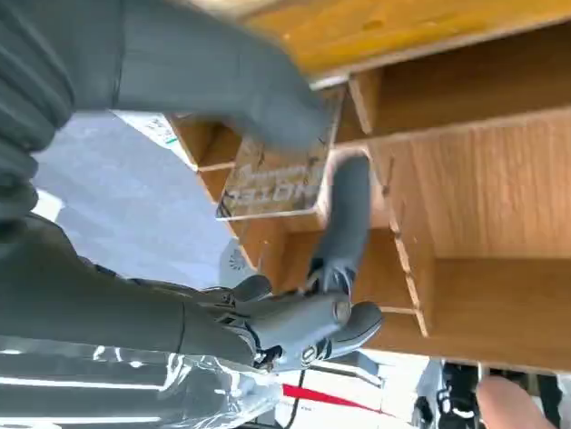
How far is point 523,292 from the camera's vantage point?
20.8 centimetres

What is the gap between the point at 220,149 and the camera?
210 millimetres

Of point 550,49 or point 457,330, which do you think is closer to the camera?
point 550,49

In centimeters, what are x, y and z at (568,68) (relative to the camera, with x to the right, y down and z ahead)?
(9.7, -5.0, 13.0)

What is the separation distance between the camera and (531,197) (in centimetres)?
19.2

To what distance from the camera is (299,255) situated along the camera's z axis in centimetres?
27.1

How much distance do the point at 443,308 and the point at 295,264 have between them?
3.85 inches

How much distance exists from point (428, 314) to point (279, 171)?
121 mm

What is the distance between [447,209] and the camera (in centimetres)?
21.8

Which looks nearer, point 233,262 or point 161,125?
point 161,125

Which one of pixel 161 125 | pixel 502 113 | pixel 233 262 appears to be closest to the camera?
pixel 502 113

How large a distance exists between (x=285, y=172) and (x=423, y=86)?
6.7cm

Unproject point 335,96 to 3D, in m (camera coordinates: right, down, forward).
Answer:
(0.023, -0.054, 0.181)

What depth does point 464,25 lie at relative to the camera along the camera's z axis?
0.123 metres

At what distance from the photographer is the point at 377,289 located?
0.225 meters

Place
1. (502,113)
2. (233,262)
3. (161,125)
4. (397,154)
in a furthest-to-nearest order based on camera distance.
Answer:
(233,262)
(161,125)
(397,154)
(502,113)

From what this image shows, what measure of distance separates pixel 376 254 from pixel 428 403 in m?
1.936

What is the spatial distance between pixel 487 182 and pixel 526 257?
5.6cm

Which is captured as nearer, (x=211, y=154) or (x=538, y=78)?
(x=538, y=78)

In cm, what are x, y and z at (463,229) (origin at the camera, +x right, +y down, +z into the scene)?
(10.3, 0.9, 22.1)

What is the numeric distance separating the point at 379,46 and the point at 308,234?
156 millimetres

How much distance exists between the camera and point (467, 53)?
15.8cm

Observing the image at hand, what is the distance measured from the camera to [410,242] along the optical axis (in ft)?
0.649
